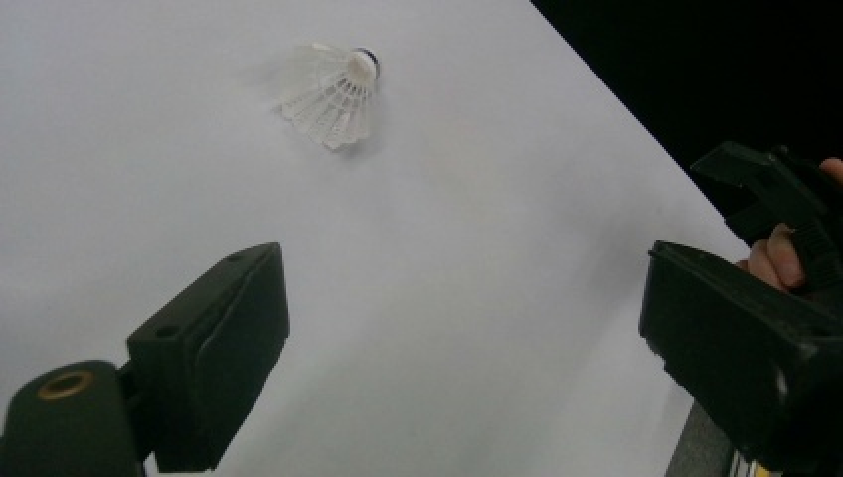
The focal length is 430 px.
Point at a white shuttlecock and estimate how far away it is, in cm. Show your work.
Pixel: (329, 74)
Edges: (281, 91), (371, 100)
Size in pixels = √((371 - 281)² + (100 - 91)²) = 90 px
Real size ≈ 6.1 cm
Depth = focal length · real size / size in pixels = 430 · 6.1 / 90 = 29.1 cm
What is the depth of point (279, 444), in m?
0.199
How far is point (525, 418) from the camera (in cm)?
25.9
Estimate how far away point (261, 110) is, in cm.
26.7
